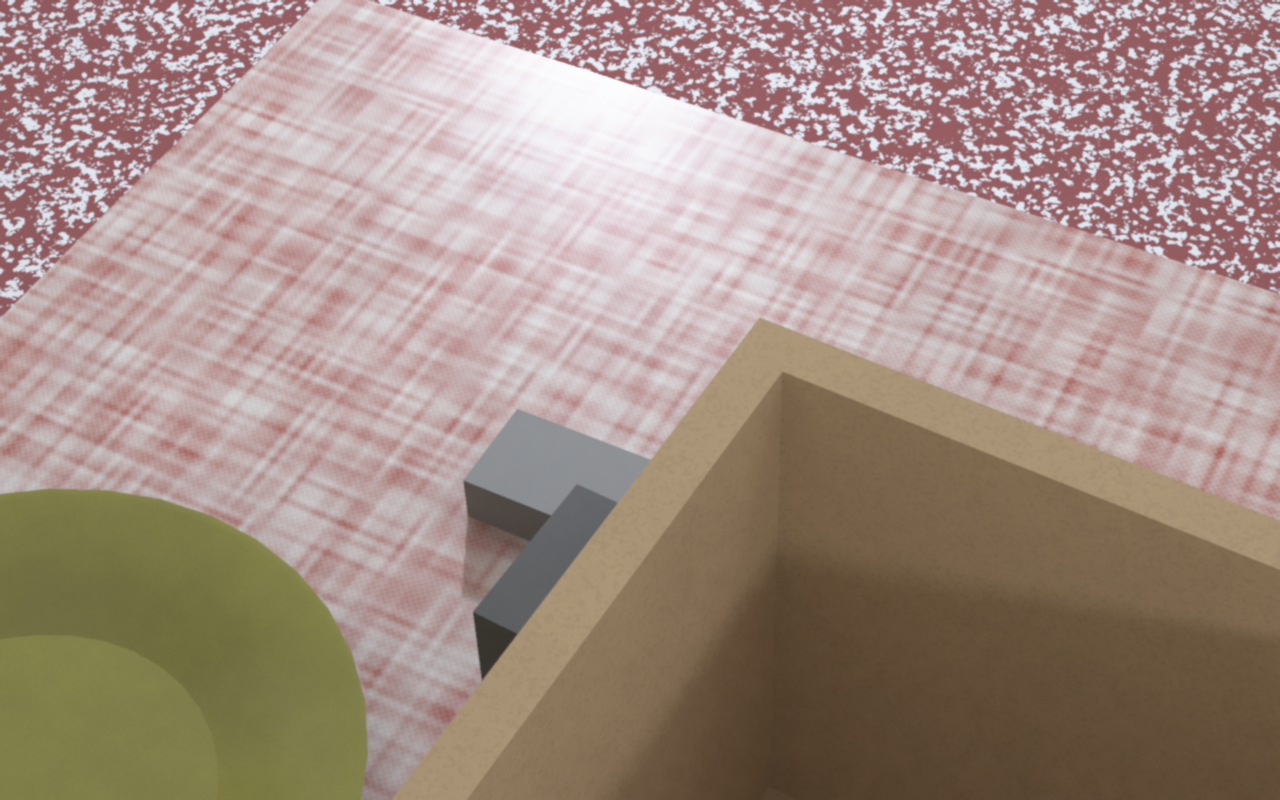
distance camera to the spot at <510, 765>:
44.1 centimeters
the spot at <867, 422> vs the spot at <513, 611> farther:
The spot at <513, 611>
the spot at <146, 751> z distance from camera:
63.5 centimeters
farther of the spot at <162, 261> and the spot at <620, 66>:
The spot at <620, 66>
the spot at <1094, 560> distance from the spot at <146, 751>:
28.6 centimeters
